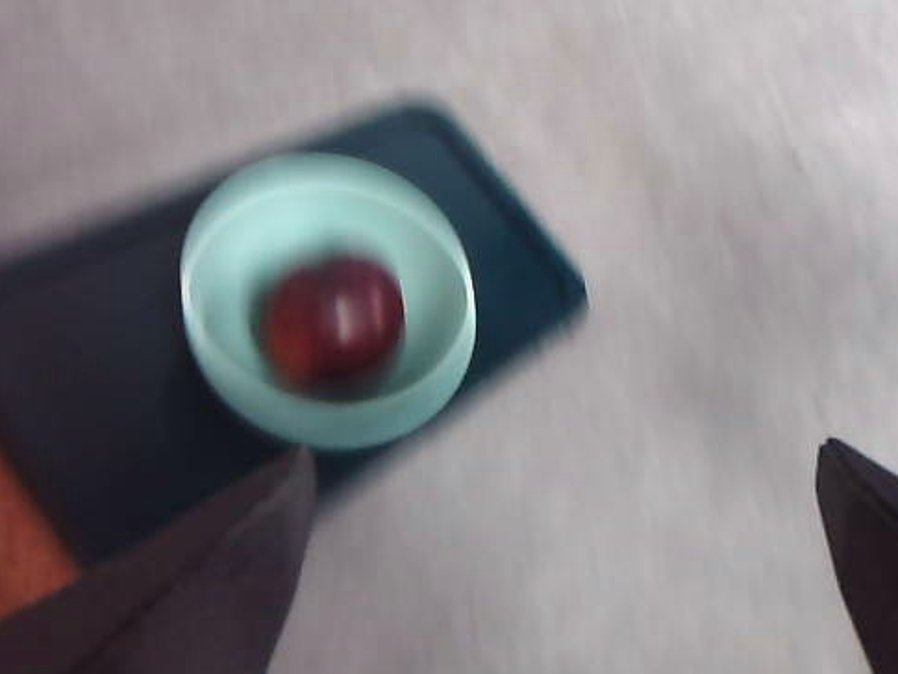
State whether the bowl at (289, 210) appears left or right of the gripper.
Left.

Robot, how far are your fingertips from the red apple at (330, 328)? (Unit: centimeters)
Around 25.6 cm.

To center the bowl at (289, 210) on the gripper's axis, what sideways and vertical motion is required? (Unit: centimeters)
Left: 13.1 cm, then down: 4.2 cm.

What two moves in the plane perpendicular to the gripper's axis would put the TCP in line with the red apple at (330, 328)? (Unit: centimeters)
Left: 10.3 cm, then down: 7.9 cm.

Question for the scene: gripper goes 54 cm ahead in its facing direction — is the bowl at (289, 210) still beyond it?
No.

